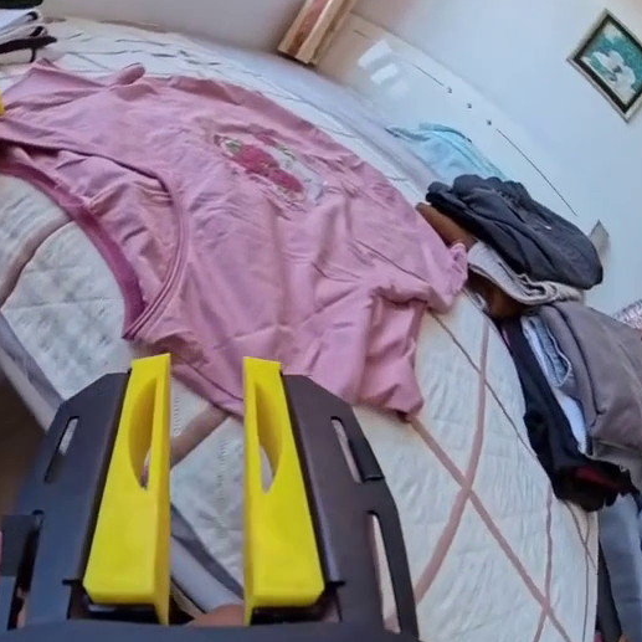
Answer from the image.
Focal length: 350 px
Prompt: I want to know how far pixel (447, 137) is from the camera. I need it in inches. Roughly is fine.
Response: The camera is 70 in from pixel (447, 137).

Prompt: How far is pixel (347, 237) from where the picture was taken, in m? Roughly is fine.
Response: The depth is 0.43 m.

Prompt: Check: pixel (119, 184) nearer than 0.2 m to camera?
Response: no

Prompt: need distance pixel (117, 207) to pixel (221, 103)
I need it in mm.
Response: It comes to 446 mm.

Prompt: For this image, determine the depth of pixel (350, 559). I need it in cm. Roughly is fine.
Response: 6 cm.

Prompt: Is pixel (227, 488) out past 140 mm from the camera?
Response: yes

